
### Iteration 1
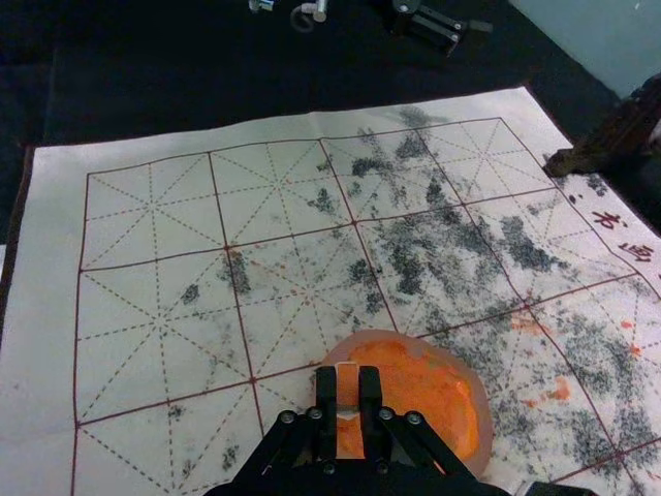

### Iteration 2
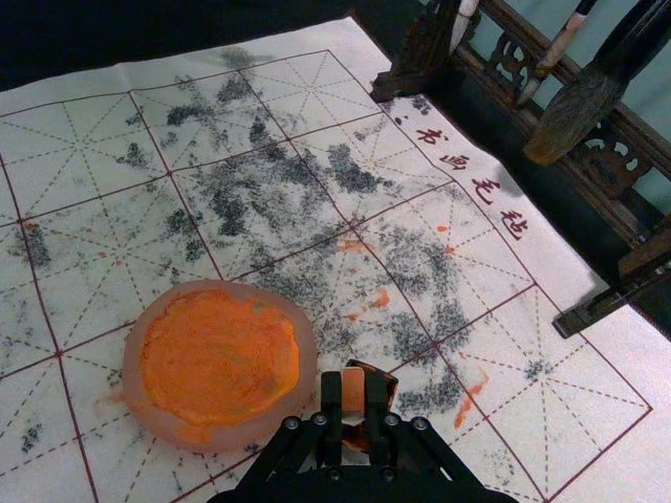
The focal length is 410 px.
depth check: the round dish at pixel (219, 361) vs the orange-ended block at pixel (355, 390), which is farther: The round dish is further away.
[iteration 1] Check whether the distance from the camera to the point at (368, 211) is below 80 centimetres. yep
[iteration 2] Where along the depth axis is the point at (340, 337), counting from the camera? Looks like 25.3 centimetres.
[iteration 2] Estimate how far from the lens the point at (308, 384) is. Roughly 22.7 centimetres from the viewpoint.
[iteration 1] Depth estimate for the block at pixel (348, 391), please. It's 15.1 centimetres away.
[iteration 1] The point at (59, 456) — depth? Its depth is about 21.4 centimetres.
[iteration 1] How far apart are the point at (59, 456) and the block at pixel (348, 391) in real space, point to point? Around 17.3 centimetres.
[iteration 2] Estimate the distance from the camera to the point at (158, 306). Depth: 23.0 centimetres.
